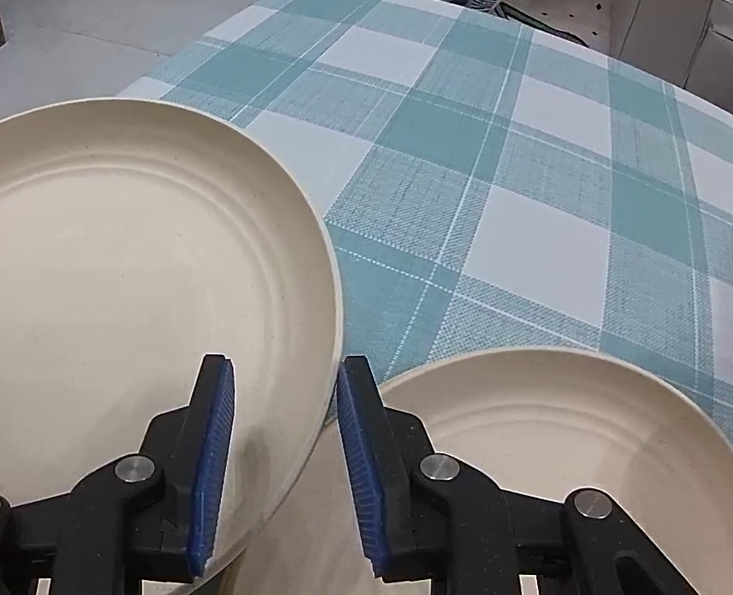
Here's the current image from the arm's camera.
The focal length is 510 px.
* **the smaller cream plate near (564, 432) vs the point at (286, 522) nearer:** the point at (286, 522)
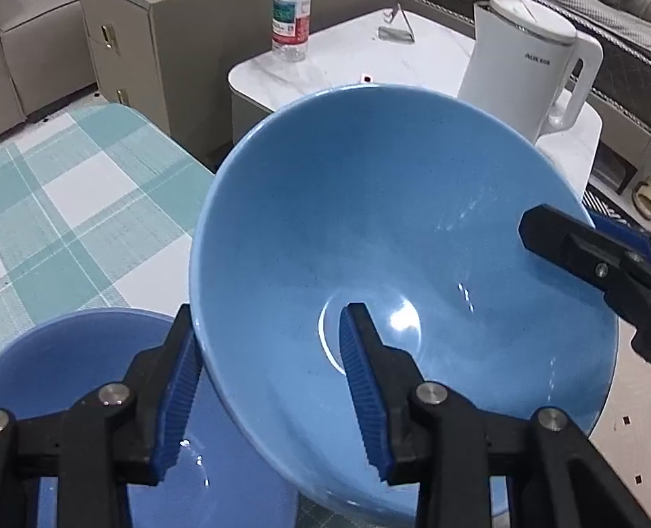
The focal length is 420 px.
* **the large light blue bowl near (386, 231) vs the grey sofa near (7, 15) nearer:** the large light blue bowl
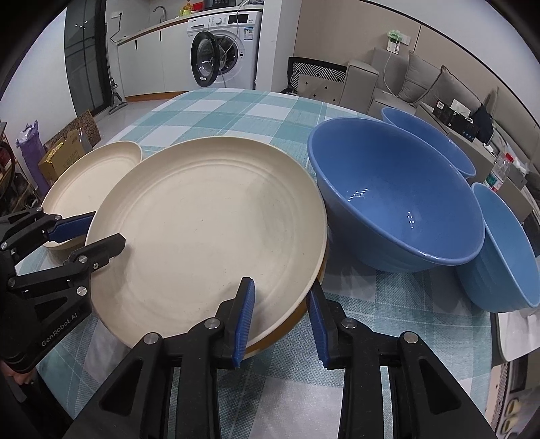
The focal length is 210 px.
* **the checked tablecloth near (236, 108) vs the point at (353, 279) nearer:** the point at (353, 279)
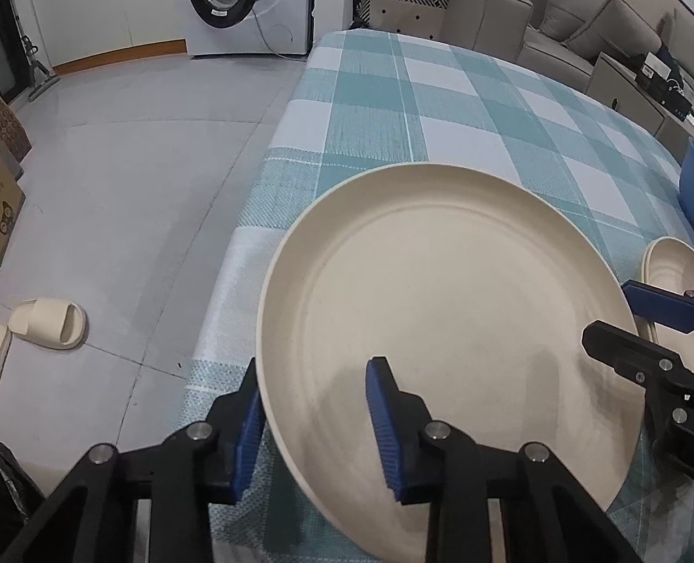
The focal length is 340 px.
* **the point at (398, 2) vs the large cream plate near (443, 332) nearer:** the large cream plate near (443, 332)
